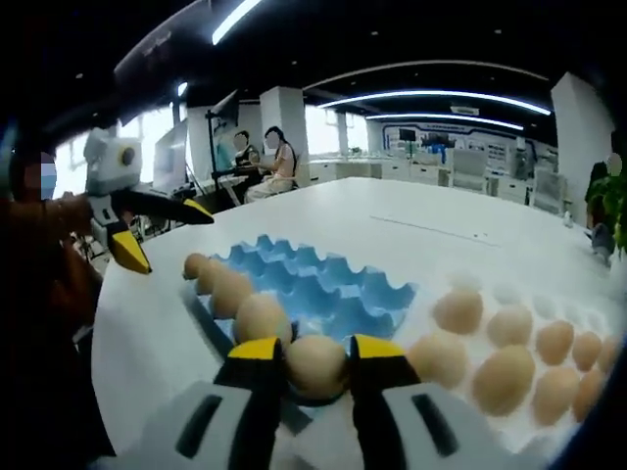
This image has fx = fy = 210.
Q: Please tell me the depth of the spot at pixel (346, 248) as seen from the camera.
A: 33.1 cm.
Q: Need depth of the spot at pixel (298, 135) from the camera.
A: 418.7 cm.
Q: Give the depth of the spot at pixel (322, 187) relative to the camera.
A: 87.0 cm.
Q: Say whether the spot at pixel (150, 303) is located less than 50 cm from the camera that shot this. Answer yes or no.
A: Yes.
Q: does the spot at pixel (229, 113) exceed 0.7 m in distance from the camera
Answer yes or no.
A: Yes.
